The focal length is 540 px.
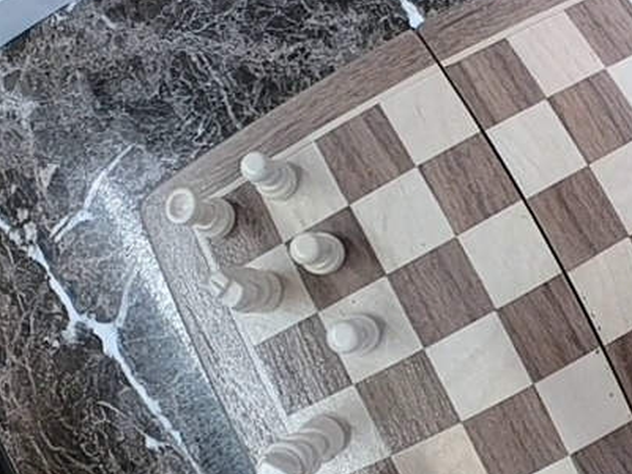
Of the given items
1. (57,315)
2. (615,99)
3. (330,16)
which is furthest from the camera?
(57,315)

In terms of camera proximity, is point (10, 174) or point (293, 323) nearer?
point (293, 323)

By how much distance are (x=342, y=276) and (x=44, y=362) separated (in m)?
0.182

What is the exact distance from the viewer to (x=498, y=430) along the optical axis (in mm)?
179

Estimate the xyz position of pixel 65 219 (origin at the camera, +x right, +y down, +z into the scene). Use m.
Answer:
(-0.138, -0.011, 0.278)

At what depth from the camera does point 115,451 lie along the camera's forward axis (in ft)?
0.818

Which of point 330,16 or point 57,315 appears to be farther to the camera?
point 57,315

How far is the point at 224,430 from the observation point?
0.772 feet

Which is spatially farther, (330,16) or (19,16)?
(19,16)

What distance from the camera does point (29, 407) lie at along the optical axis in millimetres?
269

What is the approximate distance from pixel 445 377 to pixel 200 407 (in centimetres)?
11.7

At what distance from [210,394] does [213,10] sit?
19.6 cm

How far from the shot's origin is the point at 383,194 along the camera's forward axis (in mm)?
204

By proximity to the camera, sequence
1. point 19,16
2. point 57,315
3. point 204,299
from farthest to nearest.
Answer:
point 19,16
point 57,315
point 204,299

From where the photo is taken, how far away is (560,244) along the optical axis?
0.599 feet

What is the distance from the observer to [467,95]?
0.200 metres

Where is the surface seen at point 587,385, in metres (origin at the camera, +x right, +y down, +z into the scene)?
(0.097, 0.053, 0.172)

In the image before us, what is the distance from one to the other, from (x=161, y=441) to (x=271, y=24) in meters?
0.213

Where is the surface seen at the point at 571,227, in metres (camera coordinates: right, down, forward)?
(0.093, -0.004, 0.182)

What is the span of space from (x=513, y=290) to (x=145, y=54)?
22.5 centimetres

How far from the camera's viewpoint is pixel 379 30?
0.794 ft

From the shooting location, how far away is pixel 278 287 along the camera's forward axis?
20.7cm

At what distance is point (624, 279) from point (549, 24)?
106mm
